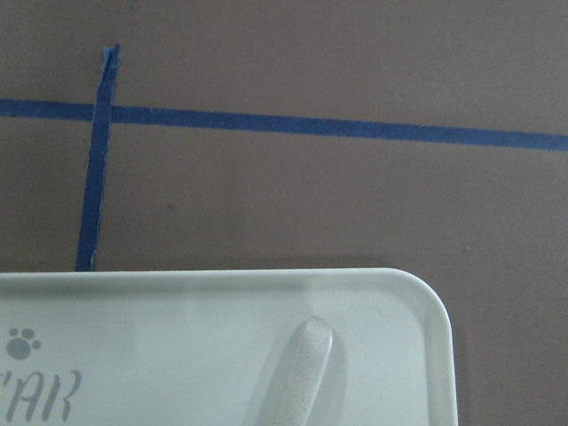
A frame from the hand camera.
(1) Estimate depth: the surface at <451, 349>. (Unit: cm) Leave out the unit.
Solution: 22.0
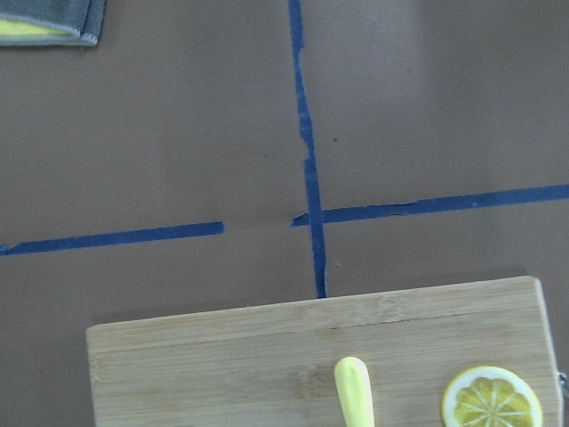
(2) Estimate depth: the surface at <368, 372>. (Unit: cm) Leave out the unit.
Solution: 28.6
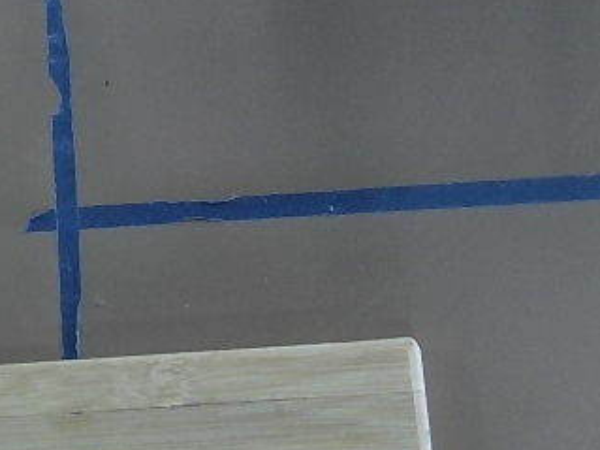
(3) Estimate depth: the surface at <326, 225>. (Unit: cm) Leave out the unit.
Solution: 36.4
